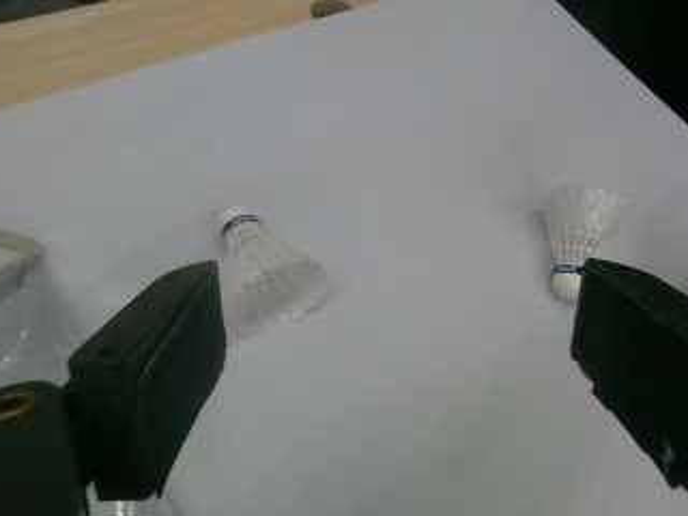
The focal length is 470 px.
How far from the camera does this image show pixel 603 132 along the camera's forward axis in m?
0.445

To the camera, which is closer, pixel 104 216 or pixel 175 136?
pixel 104 216

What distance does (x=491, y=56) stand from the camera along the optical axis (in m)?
0.455

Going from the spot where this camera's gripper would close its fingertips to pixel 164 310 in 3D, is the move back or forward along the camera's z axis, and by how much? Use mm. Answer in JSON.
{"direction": "back", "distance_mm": 39}

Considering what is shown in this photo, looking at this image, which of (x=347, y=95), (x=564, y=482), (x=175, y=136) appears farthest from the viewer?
(x=347, y=95)

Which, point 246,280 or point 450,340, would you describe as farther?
point 450,340

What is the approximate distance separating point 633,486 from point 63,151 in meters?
0.434

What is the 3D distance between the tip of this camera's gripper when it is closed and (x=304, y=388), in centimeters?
18.4

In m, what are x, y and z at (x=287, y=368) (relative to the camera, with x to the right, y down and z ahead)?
(-0.034, 0.067, 0.280)

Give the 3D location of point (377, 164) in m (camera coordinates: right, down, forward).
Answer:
(0.026, -0.073, 0.364)

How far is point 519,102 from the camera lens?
0.435 m

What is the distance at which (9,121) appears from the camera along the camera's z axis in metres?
0.308

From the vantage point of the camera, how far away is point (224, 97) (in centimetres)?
35.7

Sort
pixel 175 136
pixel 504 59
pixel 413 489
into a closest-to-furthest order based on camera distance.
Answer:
pixel 413 489 < pixel 175 136 < pixel 504 59

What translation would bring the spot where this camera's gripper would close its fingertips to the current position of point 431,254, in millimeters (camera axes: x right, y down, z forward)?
(51, -9, 227)

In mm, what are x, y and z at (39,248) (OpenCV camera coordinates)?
(-180, -6, 276)

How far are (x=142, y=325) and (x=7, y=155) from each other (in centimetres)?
30.4

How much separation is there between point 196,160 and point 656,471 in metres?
0.380

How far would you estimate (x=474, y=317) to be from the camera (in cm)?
32.5

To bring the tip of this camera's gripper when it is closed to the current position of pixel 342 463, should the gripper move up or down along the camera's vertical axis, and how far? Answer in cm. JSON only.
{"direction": "down", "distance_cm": 11.1}

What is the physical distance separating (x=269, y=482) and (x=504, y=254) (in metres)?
0.229

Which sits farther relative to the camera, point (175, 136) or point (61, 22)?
point (61, 22)

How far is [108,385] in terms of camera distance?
61mm

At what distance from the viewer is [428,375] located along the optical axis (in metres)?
0.299

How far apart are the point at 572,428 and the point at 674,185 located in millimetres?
275

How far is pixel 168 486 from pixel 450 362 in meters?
0.181

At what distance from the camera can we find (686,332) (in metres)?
0.067
